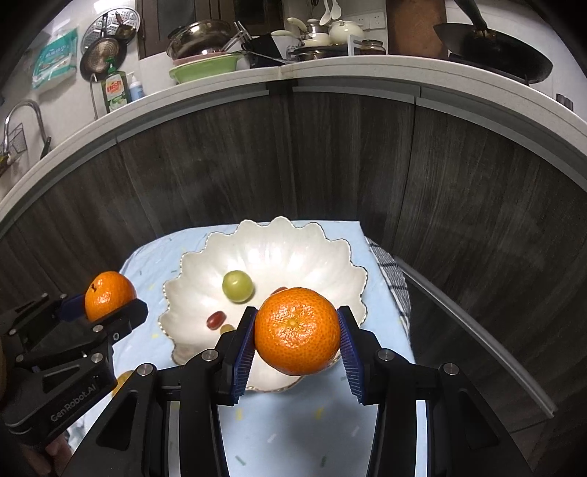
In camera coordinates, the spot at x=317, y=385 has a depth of 0.244 meters.
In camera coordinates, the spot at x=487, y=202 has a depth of 0.226 meters.
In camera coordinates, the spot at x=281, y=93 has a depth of 0.494 meters.
